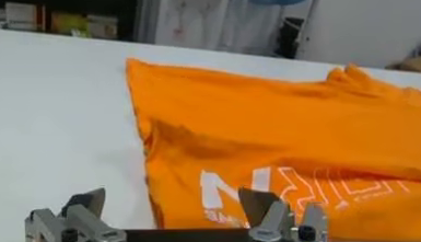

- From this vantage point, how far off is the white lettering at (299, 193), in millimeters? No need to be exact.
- about 304 mm
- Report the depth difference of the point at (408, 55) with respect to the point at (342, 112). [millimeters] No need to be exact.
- about 1968 mm
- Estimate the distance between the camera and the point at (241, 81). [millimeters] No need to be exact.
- about 486 mm
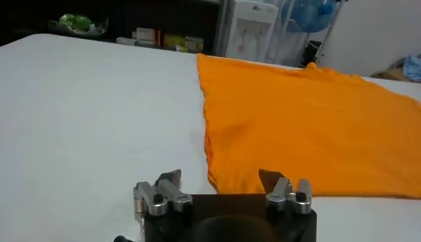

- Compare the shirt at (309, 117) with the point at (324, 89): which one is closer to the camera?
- the shirt at (309, 117)
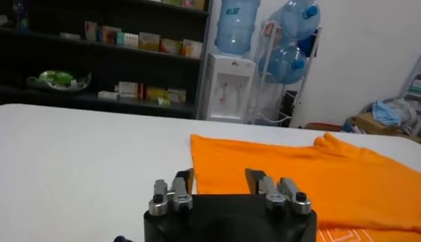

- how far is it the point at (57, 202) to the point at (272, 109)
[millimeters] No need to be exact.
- about 1989 mm
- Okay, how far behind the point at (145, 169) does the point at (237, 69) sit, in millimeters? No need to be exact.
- about 1129 mm
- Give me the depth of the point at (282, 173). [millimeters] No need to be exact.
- about 407 mm
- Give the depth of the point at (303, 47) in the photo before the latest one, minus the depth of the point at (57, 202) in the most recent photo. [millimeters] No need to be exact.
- 1644 mm
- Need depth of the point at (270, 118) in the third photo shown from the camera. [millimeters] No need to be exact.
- about 2113 mm
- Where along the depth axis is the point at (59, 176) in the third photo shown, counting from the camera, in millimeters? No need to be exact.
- about 314 mm
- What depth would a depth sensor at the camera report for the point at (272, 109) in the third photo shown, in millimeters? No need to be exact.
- about 2088 mm
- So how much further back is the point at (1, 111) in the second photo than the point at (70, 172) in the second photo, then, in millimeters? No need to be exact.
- about 60 mm
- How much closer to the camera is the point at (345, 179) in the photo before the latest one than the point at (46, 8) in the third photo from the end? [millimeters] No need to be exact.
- 1350 mm
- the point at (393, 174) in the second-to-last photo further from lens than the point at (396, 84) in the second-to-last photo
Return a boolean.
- false
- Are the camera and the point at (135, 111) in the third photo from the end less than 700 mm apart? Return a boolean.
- true
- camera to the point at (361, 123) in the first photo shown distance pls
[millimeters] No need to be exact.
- about 464 mm
